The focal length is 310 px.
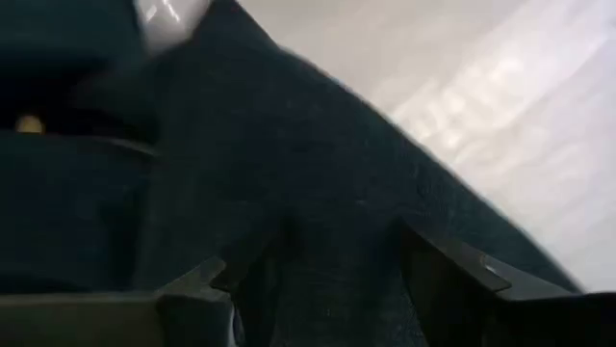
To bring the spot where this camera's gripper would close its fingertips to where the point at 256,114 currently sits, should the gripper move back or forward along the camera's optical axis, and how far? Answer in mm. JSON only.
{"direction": "forward", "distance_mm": 36}

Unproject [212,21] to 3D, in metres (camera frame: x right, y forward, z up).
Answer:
(-0.053, 0.166, 0.083)

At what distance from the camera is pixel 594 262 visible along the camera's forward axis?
0.417ft

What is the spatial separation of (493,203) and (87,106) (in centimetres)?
21.0

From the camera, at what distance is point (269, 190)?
13.5 cm

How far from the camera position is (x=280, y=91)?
14.7cm

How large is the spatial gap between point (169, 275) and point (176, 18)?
149mm

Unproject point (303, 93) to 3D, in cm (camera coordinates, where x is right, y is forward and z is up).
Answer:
(-0.3, 14.5, 3.9)

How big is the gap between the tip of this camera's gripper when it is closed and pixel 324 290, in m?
0.03

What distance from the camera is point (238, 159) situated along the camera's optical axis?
0.14m

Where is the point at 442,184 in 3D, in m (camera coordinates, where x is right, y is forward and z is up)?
(0.054, 0.128, -0.003)

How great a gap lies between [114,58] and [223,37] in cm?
6.4

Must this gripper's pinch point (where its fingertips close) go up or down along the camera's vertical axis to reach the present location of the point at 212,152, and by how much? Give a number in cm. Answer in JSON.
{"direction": "up", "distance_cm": 3.0}

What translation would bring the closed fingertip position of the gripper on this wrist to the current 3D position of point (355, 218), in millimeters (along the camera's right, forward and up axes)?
(8, 17, 2)

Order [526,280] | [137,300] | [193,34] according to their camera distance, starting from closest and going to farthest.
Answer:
[137,300], [526,280], [193,34]

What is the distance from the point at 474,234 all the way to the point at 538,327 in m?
0.08

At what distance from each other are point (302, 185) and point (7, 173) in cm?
13.4

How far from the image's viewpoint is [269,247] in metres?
0.08

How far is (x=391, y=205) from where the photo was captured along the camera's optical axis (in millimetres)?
127

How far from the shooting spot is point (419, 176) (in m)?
0.13

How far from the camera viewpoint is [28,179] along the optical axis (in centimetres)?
14.1

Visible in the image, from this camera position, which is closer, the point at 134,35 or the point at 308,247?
the point at 308,247

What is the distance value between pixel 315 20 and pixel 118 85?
0.11 meters

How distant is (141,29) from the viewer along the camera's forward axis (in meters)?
0.18

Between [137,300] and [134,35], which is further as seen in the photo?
[134,35]

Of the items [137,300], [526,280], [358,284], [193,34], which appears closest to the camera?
[137,300]
